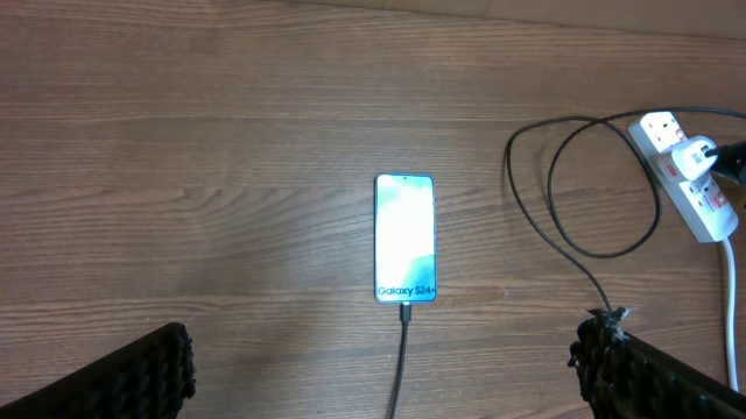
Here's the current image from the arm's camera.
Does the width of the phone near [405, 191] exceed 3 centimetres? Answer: Yes.
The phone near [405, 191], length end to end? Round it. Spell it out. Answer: Sixteen centimetres.
